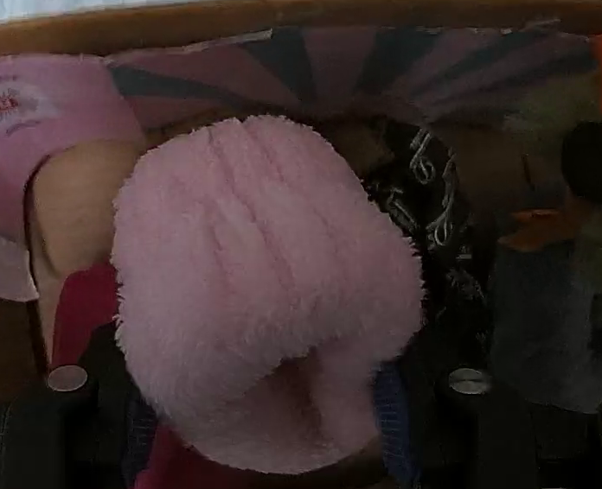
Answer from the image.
### What's the depth of the surface at (388, 406) in this frame? Use a full sentence.
The depth at the surface at (388, 406) is 0.091 m.

### What depth does the camera see the fluffy pink plush located at (254, 292) at? Use a full sentence.
In camera coordinates, the fluffy pink plush located at (254, 292) has a depth of 0.082 m.

### From the camera, how far is the surface at (207, 406)? Use a full sentence.
The photo places the surface at (207, 406) at a depth of 0.085 m.

### Is it the surface at (252, 368) or the grey-blue soft toy located at (591, 325) that's closer to the camera? Use a full sentence.
Between the grey-blue soft toy located at (591, 325) and the surface at (252, 368), the nearer to the camera turns out to be the surface at (252, 368).

### How far does the camera sit from the surface at (272, 319)? Use a full sentence.
The distance from the camera to the surface at (272, 319) is 0.081 m.

### Tell me how far into the scene the surface at (405, 74) sits, measured from the camera. Use a full sentence.
The distance from the camera to the surface at (405, 74) is 0.141 m.

### Is the surface at (391, 63) at a shallower depth than the surface at (591, 268)? (yes/no)
yes

